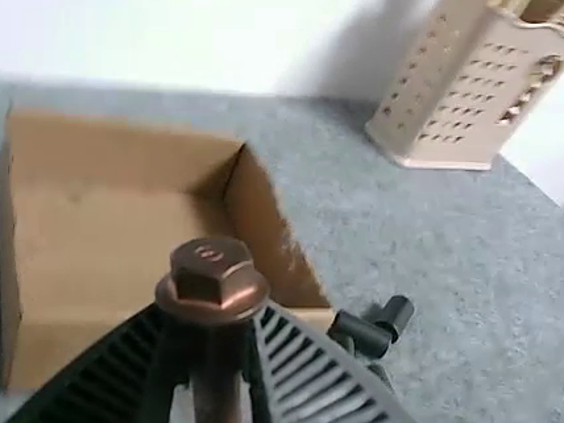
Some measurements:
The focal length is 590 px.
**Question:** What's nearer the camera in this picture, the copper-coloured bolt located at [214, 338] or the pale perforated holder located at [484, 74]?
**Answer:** the copper-coloured bolt

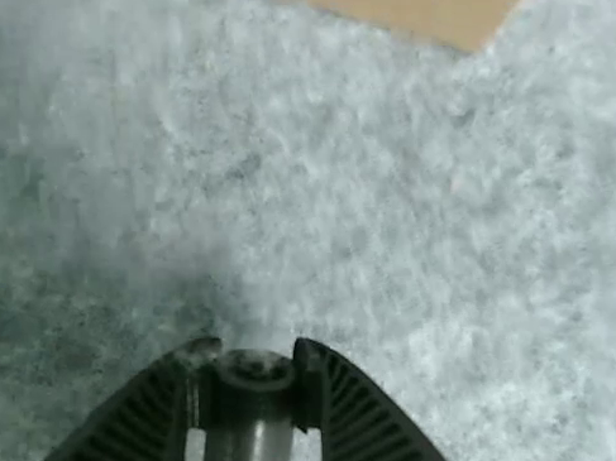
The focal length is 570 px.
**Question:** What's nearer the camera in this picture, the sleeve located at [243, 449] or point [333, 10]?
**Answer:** the sleeve located at [243, 449]

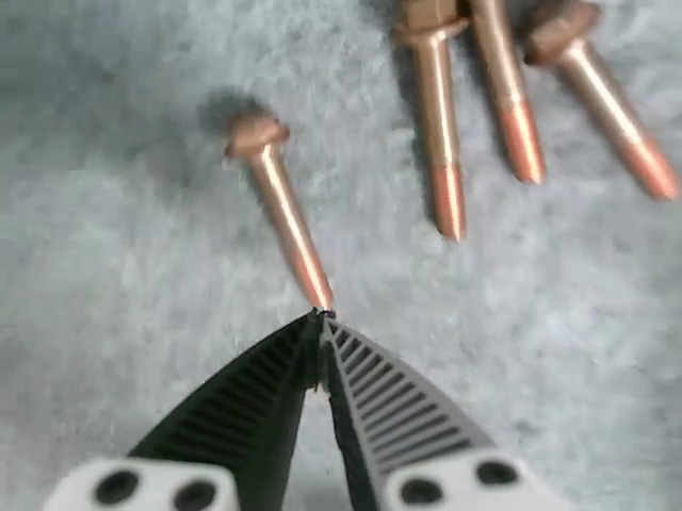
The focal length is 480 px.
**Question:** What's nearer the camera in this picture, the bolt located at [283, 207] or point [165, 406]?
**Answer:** the bolt located at [283, 207]

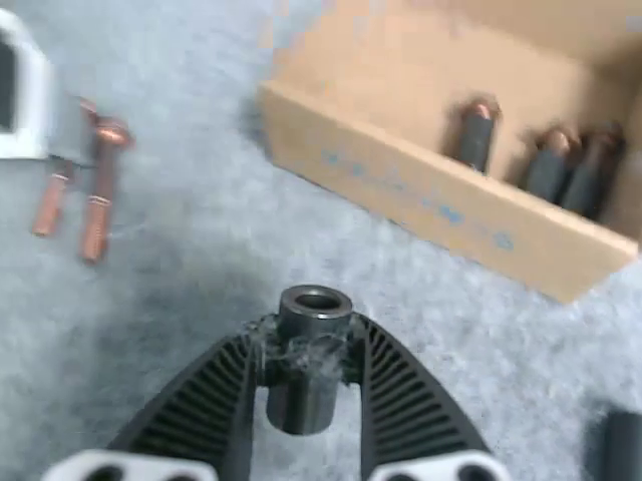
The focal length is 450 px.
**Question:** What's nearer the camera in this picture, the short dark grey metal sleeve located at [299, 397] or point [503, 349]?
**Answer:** the short dark grey metal sleeve located at [299, 397]

